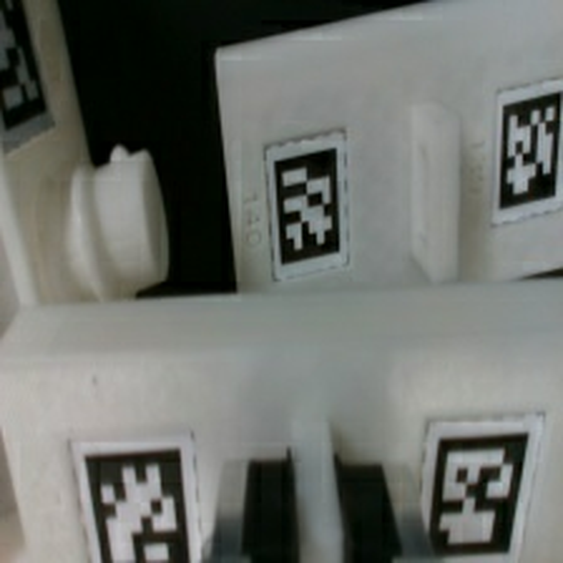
(1) What distance separates the surface at (x=403, y=202) from the camera? (Unit: mm)
Solution: 131mm
(2) What's the depth to the surface at (x=184, y=501)? (Unit: mm)
Solution: 80mm
(3) Estimate depth: the surface at (x=353, y=61). (Unit: mm)
Solution: 122mm
(4) Camera-to-surface at (x=327, y=209) range? (Unit: mm)
Solution: 130mm
(5) Estimate the camera's range to the surface at (x=74, y=74). (Unit: mm)
Solution: 126mm
